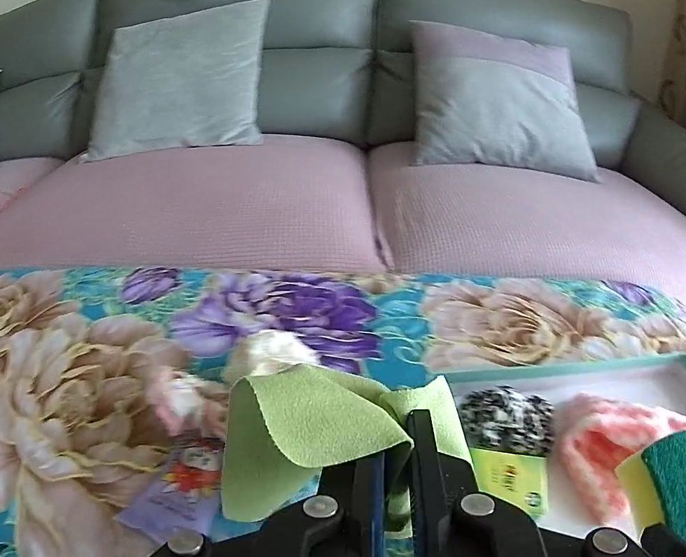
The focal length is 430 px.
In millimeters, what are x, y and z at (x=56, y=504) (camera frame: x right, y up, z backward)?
(-225, -162, -240)

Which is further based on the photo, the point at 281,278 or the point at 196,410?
the point at 281,278

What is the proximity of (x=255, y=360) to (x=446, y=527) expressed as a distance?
247 millimetres

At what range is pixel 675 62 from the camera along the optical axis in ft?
3.664

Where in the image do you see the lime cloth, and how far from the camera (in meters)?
(299, 425), 0.110 meters

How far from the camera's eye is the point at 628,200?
0.752 metres

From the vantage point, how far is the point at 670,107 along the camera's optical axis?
1204 millimetres

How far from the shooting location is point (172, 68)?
0.807 metres

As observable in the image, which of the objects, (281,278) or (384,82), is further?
(384,82)

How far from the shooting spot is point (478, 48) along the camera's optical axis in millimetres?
825

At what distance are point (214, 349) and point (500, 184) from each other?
1.928ft

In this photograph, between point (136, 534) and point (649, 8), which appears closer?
point (136, 534)

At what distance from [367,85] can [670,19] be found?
4.262 ft

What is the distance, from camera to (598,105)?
96.7cm

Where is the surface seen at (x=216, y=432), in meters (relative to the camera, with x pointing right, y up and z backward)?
(-0.089, -0.104, -0.275)

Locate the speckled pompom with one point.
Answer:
[502,416]

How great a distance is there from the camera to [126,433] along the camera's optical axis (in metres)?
0.298

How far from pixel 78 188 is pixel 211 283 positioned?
43.9 cm

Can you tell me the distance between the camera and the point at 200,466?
0.266 metres
